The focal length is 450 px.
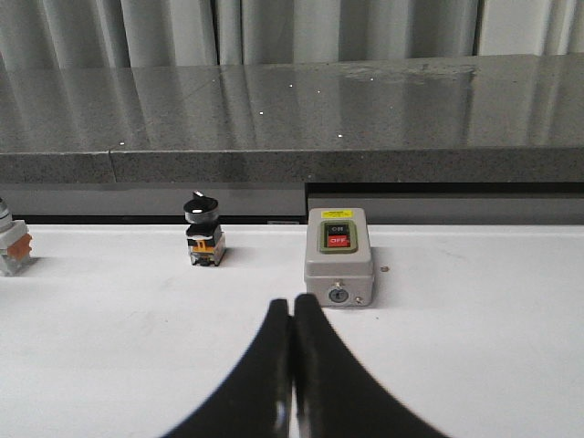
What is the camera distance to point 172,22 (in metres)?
1.055

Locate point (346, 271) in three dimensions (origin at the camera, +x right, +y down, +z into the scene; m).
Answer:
(0.048, 0.053, 0.376)

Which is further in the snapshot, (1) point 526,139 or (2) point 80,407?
(1) point 526,139

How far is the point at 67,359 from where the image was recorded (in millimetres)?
356

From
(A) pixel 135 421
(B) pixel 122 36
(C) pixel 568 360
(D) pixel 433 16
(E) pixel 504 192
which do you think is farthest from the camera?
(B) pixel 122 36

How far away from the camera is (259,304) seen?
40.8 cm

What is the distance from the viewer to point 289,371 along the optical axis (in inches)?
3.18

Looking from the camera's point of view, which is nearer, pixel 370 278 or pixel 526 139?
pixel 370 278

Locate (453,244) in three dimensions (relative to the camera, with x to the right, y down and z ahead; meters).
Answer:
(0.176, 0.038, 0.481)

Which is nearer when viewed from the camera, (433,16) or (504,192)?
(504,192)

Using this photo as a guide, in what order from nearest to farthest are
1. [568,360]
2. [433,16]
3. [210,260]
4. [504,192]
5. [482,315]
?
[568,360] < [482,315] < [210,260] < [504,192] < [433,16]

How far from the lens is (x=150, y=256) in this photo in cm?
48.7

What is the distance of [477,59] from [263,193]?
688 millimetres

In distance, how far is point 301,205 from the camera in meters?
0.535

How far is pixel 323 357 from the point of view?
82mm

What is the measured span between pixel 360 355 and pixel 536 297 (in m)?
0.172

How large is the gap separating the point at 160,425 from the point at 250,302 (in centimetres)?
13.4

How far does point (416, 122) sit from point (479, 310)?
0.263m

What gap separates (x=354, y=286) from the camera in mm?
381

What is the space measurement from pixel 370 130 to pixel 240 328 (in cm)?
29.0

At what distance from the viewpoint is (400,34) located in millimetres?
1037

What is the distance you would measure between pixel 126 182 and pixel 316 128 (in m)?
0.238

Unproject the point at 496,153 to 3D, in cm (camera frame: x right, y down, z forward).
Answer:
(21.2, -5.6, 46.2)
